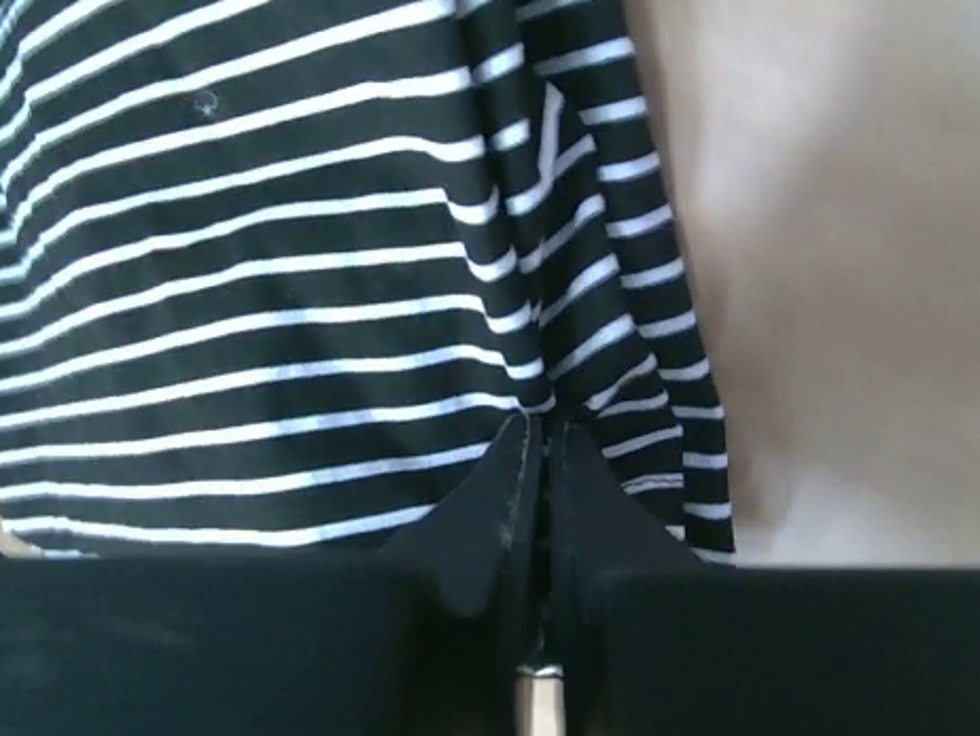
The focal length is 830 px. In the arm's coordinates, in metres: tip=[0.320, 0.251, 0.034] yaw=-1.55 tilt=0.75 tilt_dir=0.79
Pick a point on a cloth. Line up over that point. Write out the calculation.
Cloth: pixel (287, 119)
Where the gripper would land: (604, 396)
Error right in the image: about -0.061 m
Error up in the image: about 0.052 m
Image right, in the arm's axes = (cos(yaw), sin(yaw)) = (cos(-1.55), sin(-1.55)) = (0.021, -1.000)
Image up, in the arm's axes = (-sin(yaw), cos(yaw)) = (1.000, 0.021)
Move = error right * image right + error up * image up = -0.061 * (0.021, -1.000) + 0.052 * (1.000, 0.021) = (0.051, 0.062) m
Goal = tip + move = (0.320, 0.251) + (0.051, 0.062) = (0.371, 0.313) m
Distance to move = sqrt(0.051^2 + 0.062^2) = 0.080 m
Lined up already (within 0.02 m)? 0.080 >= 0.02, so no
